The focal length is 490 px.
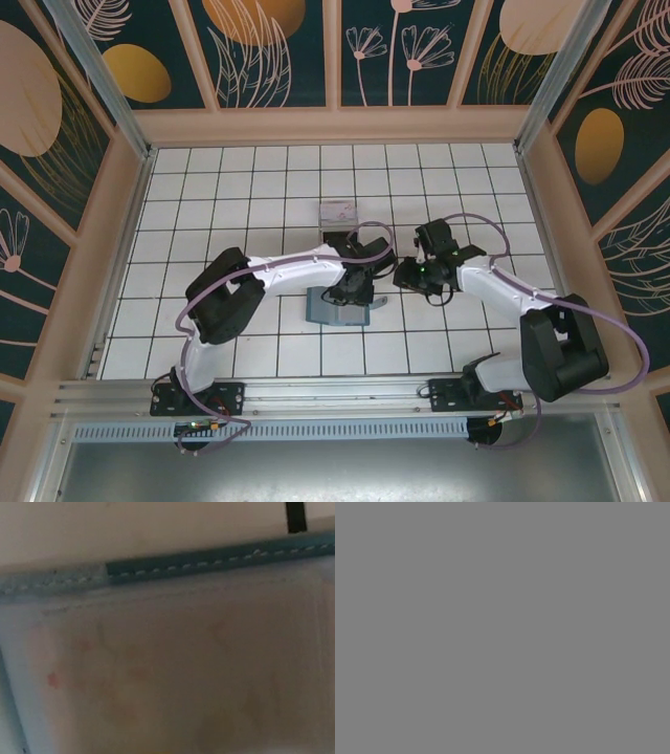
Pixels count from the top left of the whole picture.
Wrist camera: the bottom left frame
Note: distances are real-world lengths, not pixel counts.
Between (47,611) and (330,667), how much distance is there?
5.7 cm

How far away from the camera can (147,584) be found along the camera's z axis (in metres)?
0.095

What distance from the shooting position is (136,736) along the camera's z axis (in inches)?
4.04

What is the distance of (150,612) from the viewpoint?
0.096 meters

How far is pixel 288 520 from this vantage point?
0.307ft

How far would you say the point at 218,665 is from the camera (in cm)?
9.6

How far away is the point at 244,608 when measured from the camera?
9.3 centimetres

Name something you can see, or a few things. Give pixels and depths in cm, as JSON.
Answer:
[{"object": "pale whitish-pink credit card", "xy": [198, 674], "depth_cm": 9.7}]

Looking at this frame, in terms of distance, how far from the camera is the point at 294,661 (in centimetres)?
9.6

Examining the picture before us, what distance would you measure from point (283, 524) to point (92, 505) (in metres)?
0.038

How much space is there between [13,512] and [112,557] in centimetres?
2.1

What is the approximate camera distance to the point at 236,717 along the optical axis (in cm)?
10.0

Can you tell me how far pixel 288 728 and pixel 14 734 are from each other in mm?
56

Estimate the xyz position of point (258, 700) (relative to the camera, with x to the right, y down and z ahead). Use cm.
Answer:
(1.9, 1.5, 9.8)

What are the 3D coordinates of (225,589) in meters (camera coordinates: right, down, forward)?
(0.011, -0.007, 0.093)
